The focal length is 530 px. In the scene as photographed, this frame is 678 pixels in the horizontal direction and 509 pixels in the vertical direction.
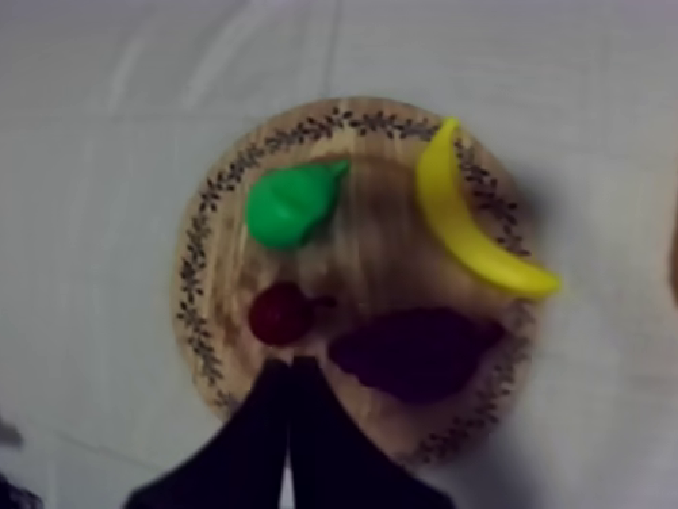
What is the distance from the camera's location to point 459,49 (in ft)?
1.37

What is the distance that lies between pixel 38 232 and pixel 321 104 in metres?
0.34

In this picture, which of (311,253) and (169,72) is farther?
(169,72)

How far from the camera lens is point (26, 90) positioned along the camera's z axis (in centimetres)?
52.6

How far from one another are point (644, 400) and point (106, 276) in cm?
49.7

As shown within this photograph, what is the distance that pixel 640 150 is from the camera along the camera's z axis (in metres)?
0.38

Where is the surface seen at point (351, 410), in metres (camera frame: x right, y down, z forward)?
(0.010, 0.124, 0.407)

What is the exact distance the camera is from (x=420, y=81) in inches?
16.61

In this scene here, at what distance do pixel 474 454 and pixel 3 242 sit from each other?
54.0cm

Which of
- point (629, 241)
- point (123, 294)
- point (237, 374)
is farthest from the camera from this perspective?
point (123, 294)

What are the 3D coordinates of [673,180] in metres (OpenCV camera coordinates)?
(0.277, -0.061, 0.368)

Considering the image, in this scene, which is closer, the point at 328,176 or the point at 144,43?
the point at 328,176

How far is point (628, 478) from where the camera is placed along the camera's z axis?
354mm

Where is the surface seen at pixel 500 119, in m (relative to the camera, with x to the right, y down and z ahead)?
(0.132, -0.109, 0.405)

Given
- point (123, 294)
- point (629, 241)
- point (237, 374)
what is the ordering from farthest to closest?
point (123, 294)
point (237, 374)
point (629, 241)

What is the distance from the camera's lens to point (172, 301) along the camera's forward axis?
446mm

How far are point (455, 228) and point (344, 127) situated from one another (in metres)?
0.13

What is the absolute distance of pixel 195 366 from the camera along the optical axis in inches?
17.17

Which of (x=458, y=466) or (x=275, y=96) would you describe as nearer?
(x=458, y=466)

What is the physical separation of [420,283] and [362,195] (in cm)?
8.4

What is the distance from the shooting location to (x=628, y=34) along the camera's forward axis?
0.39 metres

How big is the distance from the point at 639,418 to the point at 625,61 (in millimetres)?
297

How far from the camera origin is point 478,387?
380mm
